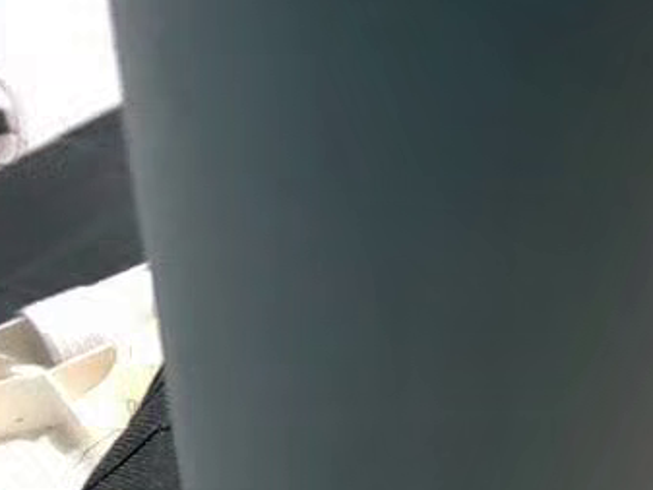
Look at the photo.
Between the surface at 90,368 and the leg at 471,252, the nearer to the camera turns out to be the leg at 471,252.
Looking through the camera, the surface at 578,458 is about 51 mm away.
The surface at 469,227 lies at roughly 45 mm from the camera.
Of the surface at 297,84 and the surface at 64,254, the one sitting further away is the surface at 64,254.
Measured from the camera, the surface at 283,413 is 54 mm away.
